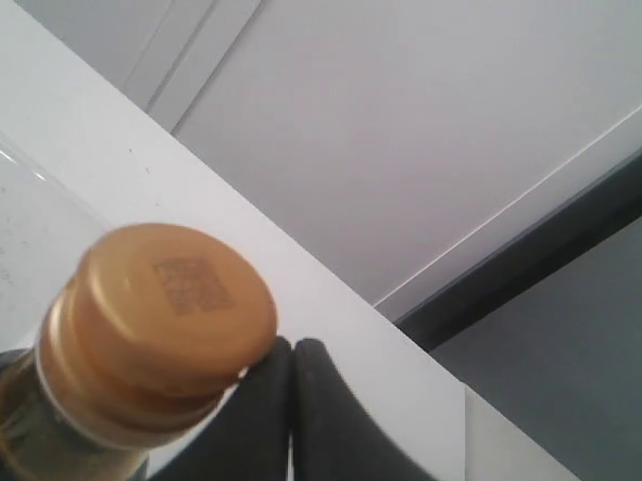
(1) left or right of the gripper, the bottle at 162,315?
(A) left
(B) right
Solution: A
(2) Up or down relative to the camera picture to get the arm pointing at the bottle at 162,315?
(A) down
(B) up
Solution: B
